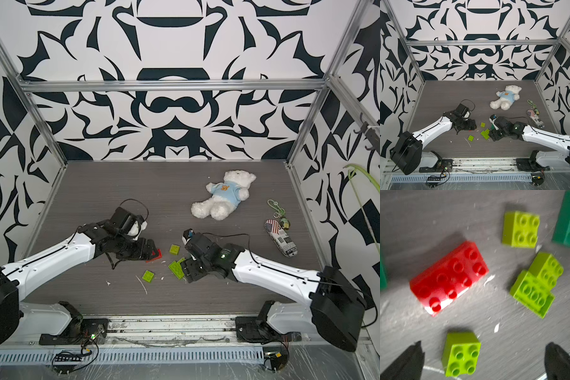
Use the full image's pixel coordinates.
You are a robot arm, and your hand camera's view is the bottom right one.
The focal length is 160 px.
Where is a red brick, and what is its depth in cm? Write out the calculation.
Position in the image: (449, 275)
Endpoints: (419, 300), (480, 254)
Size in the image = sqrt((480 - 419)**2 + (300 - 254)**2) = 76 px
True size ~ 6.3 cm
Distance from the camera = focal length * true size / size in the image = 160 * 6.3 / 76 = 13.3 cm
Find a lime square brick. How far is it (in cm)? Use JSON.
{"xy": [461, 354], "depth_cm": 15.5}
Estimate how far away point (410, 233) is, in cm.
13.2
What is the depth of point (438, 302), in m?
0.132
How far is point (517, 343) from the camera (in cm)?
21.5
